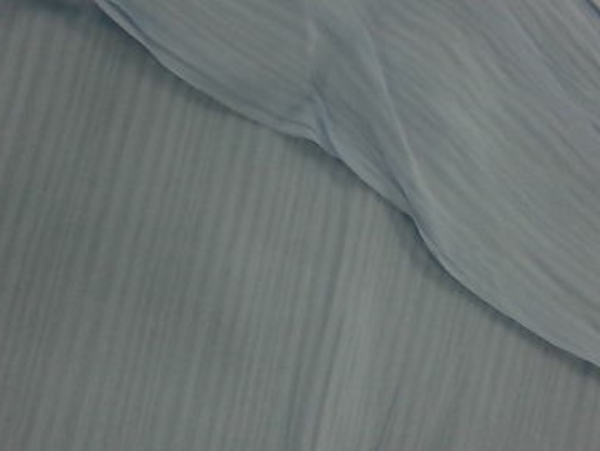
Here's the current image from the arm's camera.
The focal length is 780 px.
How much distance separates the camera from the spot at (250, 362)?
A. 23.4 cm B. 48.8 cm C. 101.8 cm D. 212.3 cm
A
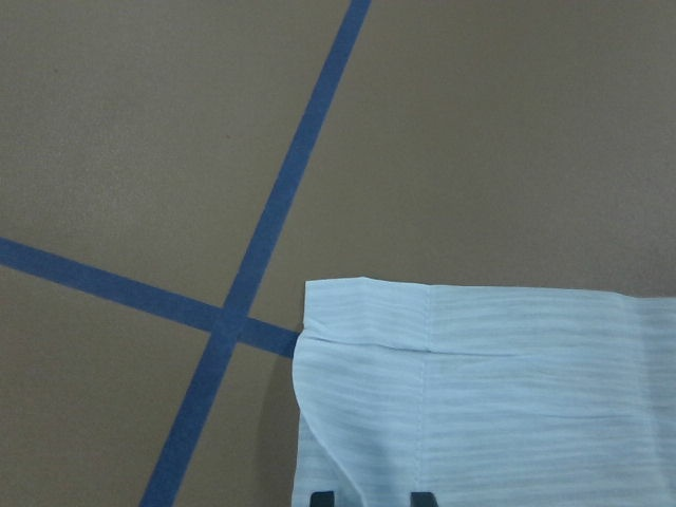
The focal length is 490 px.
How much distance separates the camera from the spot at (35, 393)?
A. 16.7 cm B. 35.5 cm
A
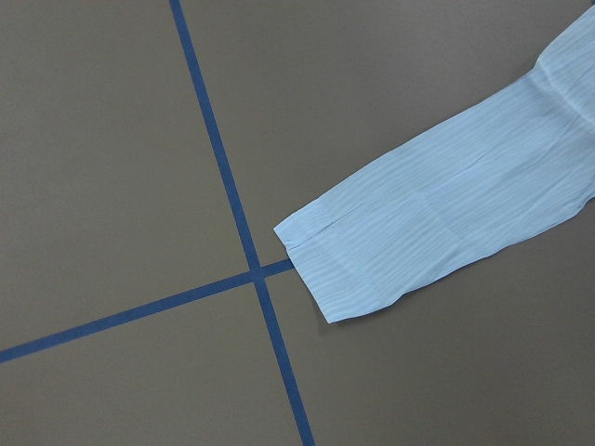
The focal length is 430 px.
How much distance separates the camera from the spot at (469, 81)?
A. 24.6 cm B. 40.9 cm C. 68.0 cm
B
